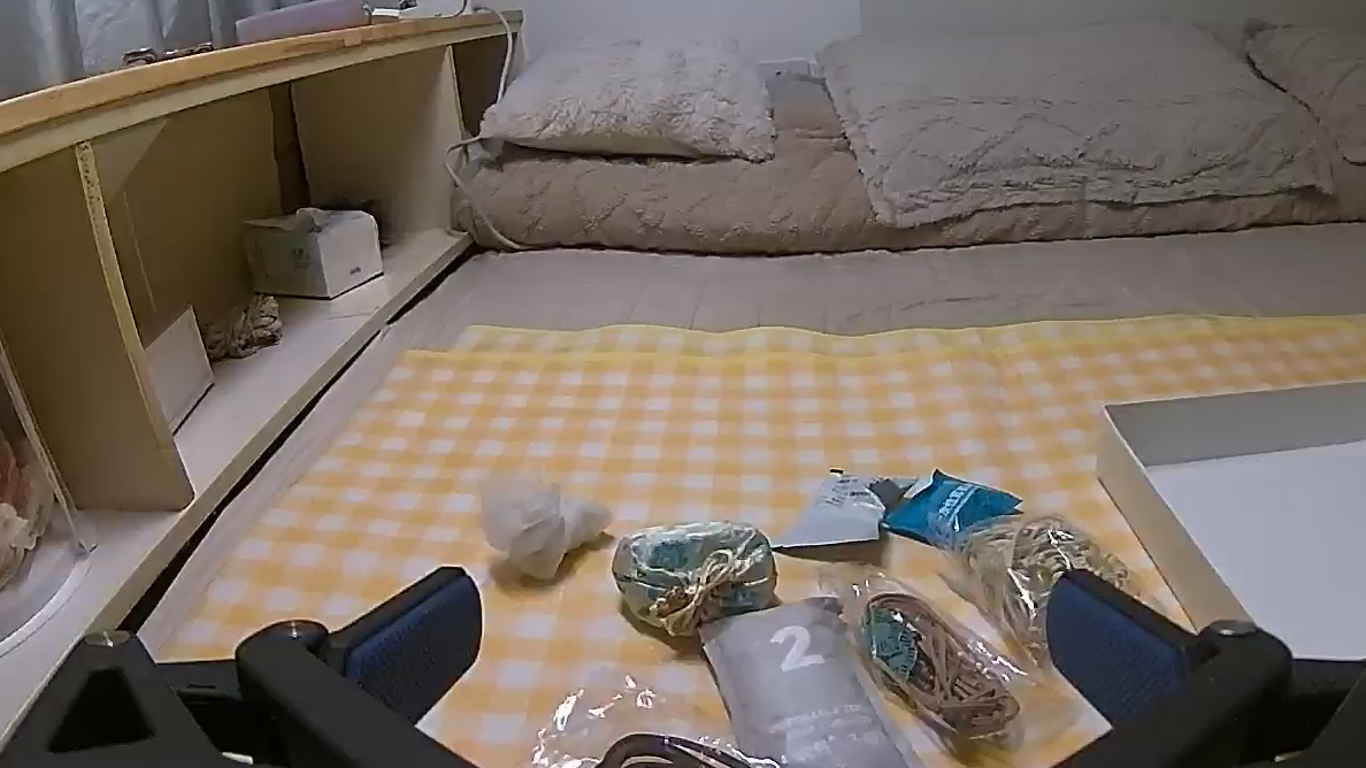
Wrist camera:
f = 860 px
Sweeping the blue packet at pixel 951,509 farther from the crumpled white wad: fingers go on which side of the blue packet at pixel 951,509, right or left, in the camera view? left
In a horizontally flipped copy of this photo, which side of the blue packet at pixel 951,509 would the crumpled white wad be on: right or left? right
